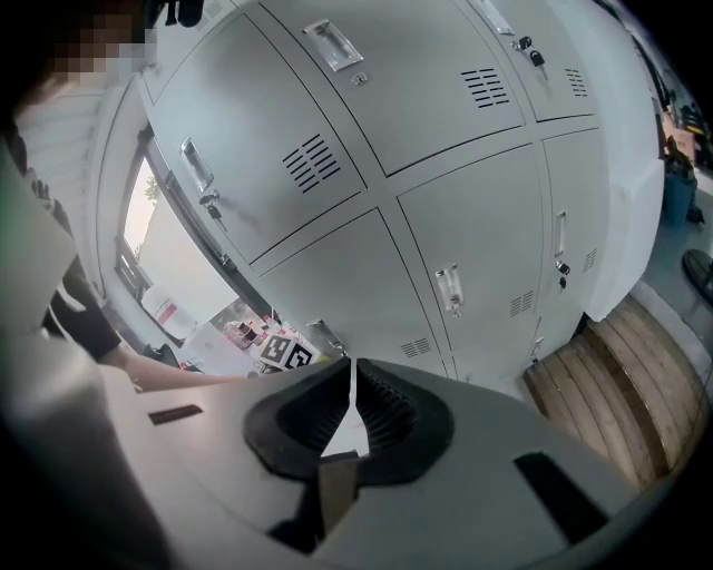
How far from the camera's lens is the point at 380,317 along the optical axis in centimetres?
35.2

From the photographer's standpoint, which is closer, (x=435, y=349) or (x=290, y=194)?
(x=290, y=194)

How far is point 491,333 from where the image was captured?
37.2 cm

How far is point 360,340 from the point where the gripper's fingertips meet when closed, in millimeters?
303

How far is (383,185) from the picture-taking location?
221 mm

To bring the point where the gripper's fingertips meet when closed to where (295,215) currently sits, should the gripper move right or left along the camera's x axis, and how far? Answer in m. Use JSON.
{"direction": "left", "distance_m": 0.090}

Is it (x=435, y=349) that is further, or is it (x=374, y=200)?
(x=435, y=349)

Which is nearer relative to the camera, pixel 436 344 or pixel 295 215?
pixel 295 215

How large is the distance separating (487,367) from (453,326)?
326 millimetres

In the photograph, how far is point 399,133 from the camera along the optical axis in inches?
7.14

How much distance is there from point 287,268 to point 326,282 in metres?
0.08

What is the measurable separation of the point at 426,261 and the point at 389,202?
118 mm

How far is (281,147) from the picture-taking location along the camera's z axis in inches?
7.67

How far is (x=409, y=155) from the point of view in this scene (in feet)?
0.64

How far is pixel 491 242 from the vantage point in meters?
0.25

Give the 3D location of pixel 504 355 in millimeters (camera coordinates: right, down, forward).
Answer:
(494, 258, 434)

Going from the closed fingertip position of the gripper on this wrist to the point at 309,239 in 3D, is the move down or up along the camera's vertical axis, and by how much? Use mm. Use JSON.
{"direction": "up", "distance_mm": 118}

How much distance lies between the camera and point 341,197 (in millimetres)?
233

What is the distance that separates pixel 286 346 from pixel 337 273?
16.6cm

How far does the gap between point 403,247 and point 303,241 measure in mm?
166

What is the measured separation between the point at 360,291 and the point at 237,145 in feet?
1.07

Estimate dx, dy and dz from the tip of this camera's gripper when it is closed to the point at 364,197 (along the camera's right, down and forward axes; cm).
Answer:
(1.8, -17.2, 12.5)

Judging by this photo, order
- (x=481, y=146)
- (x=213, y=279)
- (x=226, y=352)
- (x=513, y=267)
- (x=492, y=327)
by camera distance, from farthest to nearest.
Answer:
(x=213, y=279), (x=226, y=352), (x=492, y=327), (x=513, y=267), (x=481, y=146)

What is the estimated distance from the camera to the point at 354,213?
9.61 inches

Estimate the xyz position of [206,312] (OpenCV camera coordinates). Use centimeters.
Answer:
(-175.1, 38.4, 156.3)

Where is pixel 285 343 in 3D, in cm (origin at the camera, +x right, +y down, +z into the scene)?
(-13.5, 12.1, 29.4)

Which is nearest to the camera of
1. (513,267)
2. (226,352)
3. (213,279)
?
(513,267)
